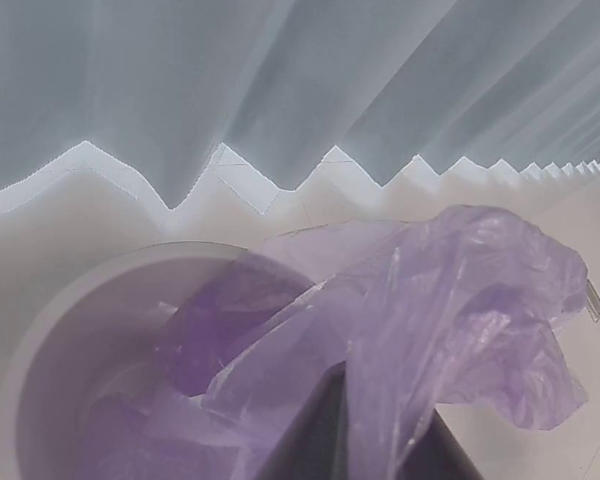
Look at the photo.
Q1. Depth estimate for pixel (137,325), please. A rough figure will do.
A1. 11 in

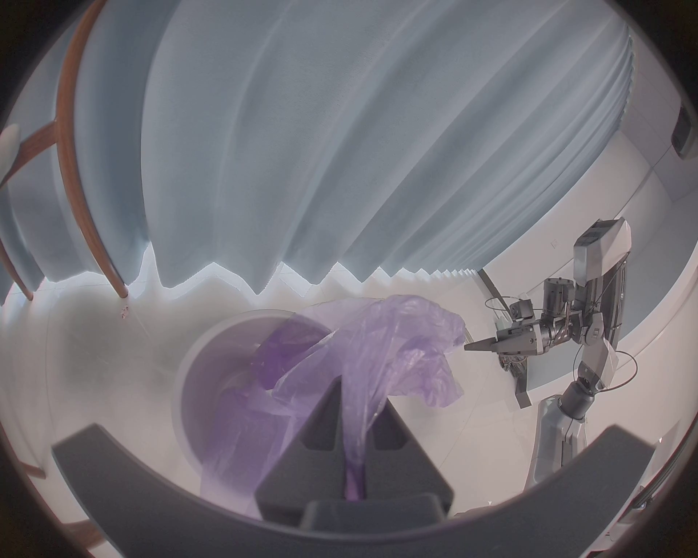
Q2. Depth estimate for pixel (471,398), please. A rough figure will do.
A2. 27 in

